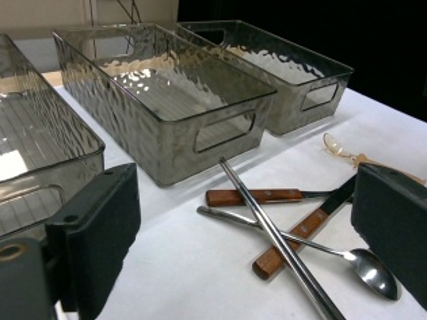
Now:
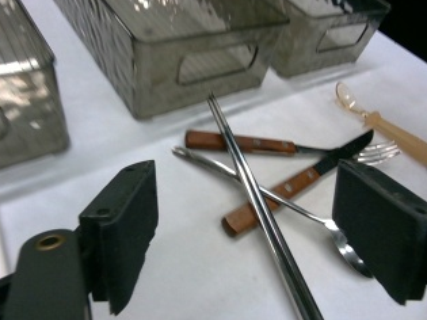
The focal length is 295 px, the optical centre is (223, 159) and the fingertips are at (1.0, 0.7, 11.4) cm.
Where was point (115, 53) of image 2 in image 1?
[139, 133]
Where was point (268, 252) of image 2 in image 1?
[299, 288]
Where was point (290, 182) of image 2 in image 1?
[304, 223]
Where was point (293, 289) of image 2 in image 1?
[329, 318]
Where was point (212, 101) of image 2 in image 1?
[223, 163]
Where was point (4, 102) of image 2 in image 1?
[64, 183]
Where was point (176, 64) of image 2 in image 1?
[194, 136]
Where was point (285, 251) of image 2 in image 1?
[313, 283]
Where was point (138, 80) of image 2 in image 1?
[162, 153]
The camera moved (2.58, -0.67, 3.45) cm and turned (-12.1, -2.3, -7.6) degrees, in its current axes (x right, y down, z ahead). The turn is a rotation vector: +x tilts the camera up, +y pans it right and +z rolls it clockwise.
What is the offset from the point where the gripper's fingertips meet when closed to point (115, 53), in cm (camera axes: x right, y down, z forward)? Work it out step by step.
Same point in image 1: (139, 133)
Lens distortion: small
With the camera's turn undone = (139, 133) rotated by (12.1, 2.3, 7.6) degrees = (157, 58)
Shift in x = 157 − 115 = 42 px
Pixels from centre = 157 − 223 = -66 px
Depth = (focal length × move right − pixels from centre × move ahead) / shift = (295 × 2.58 − (-66) × 3.45) / 42 = (761.1 − (-227.7)) / 42 = 988.8 / 42 = 23.5 cm
Right of the camera = (x − centre x) × depth / focal length = (115 − 223) × 23.5 / 295 = -8.6 cm
Down from the camera = (y − centre y) × depth / focal length = (53 − 159) × 23.5 / 295 = -8.4 cm
Offset = (right, down, depth) − fingertips = (-8.6, -8.4, 23.5) − (1.0, 0.7, 11.4) = (-9.6, -9.1, 12.1) cm
Between the fingers? no
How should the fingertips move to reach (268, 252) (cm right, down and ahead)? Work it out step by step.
Same point in image 1: (299, 288)
Lens distortion: small
With the camera's turn undone = (299, 288) rotated by (12.1, 2.3, 7.6) degrees = (293, 229)
Shift in x = 293 − 268 = 25 px
Pixels from centre = 293 − 223 = 70 px
Depth = (focal length × move right − pixels from centre × move ahead) / shift = (295 × 2.58 − 70 × 3.45) / 25 = (761.1 − 241.5) / 25 = 519.6 / 25 = 20.8 cm
Right of the camera = (x − centre x) × depth / focal length = (268 − 223) × 20.8 / 295 = 3.2 cm
Down from the camera = (y − centre y) × depth / focal length = (252 − 159) × 20.8 / 295 = 6.6 cm
Offset = (right, down, depth) − fingertips = (3.2, 6.6, 20.8) − (1.0, 0.7, 11.4) = (2.2, 5.9, 9.4) cm
Between the fingers? no
